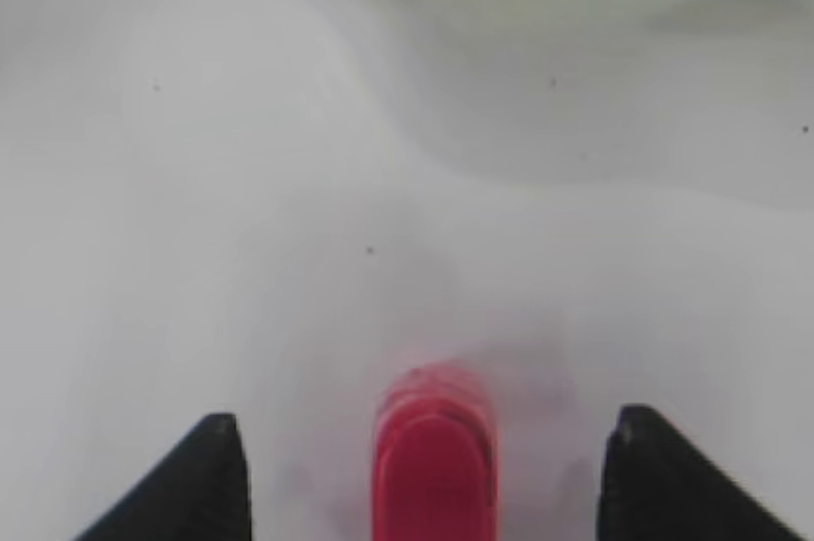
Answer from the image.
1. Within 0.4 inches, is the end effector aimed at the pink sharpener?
No.
